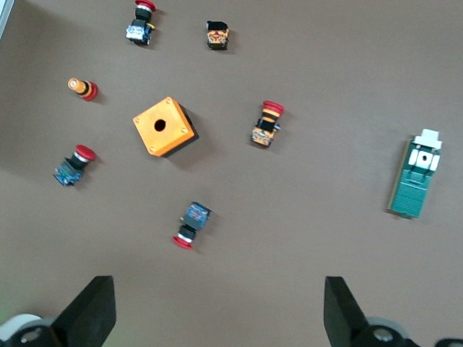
Input: The orange box — how wide is it in reality in cm?
Output: 8.6 centimetres
